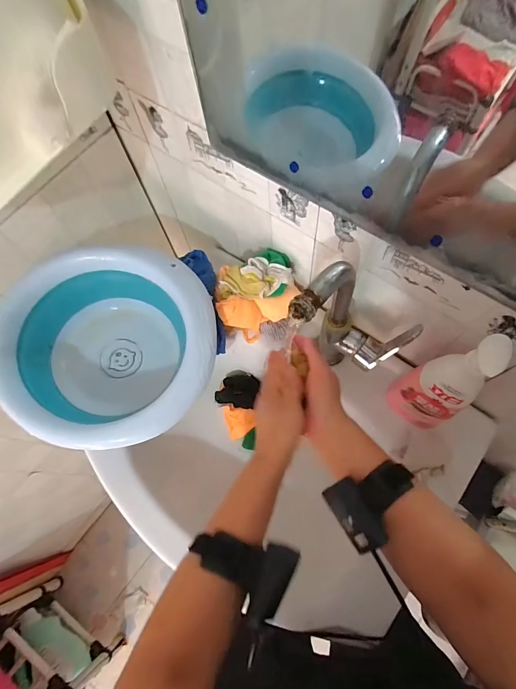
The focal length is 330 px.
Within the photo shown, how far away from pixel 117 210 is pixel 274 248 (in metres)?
0.309

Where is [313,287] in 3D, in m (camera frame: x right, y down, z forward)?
(0.054, -0.050, 0.318)

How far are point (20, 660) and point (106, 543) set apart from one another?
395 millimetres

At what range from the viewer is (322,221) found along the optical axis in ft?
1.419

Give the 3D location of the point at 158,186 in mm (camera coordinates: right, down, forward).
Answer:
(-168, -265, 634)

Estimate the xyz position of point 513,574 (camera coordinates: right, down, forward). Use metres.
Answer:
(0.206, 0.185, 0.229)

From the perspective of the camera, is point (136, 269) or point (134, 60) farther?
point (136, 269)

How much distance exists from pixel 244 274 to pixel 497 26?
161.5 cm

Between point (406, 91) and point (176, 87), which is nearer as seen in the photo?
point (176, 87)

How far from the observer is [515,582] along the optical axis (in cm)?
22.4

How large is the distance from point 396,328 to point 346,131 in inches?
16.58

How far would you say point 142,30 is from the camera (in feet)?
1.323

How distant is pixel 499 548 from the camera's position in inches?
23.84

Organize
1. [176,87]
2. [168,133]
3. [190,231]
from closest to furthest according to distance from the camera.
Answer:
[176,87] → [168,133] → [190,231]

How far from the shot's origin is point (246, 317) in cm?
54.3

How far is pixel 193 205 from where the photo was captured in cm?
60.7

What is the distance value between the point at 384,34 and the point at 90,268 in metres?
1.212

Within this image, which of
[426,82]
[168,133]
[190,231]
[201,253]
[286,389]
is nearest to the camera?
[286,389]

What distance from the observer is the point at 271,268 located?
0.517 m

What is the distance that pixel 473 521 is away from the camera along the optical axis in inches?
24.64

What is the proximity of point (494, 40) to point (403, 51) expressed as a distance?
504mm

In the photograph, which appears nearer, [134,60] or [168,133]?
[134,60]

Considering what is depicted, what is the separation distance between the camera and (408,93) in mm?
1239
